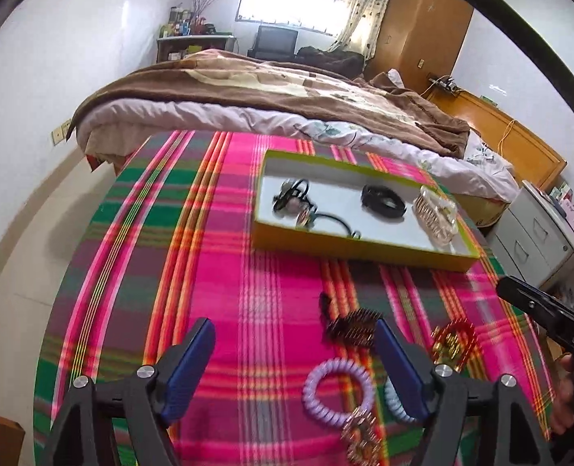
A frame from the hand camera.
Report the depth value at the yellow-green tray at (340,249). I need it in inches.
9.1

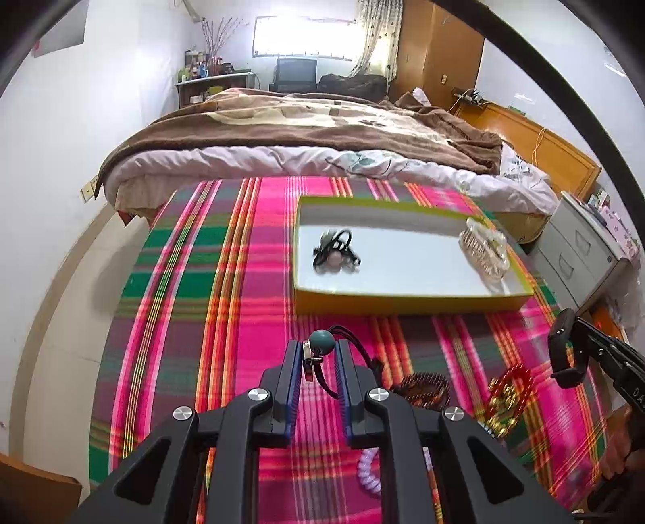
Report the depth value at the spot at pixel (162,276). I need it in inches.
8.8

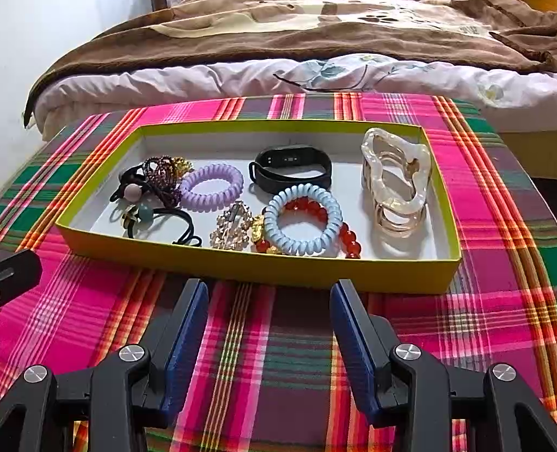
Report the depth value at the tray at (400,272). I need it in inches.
6.9

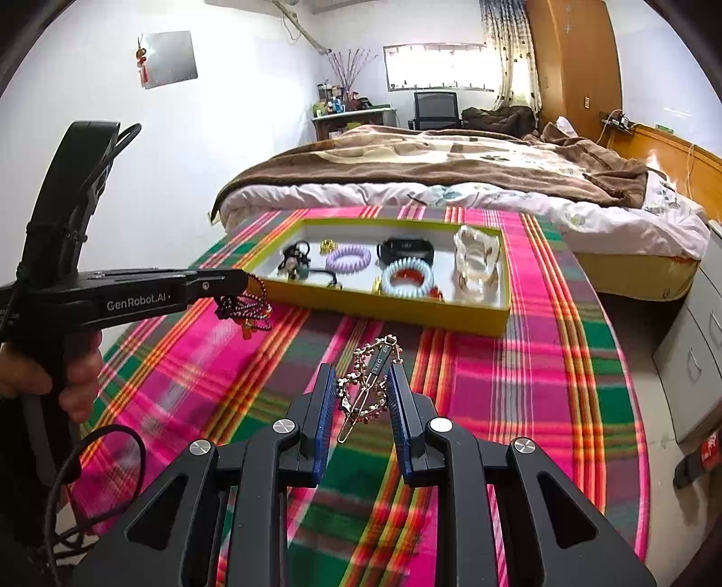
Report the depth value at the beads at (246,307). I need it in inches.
8.0

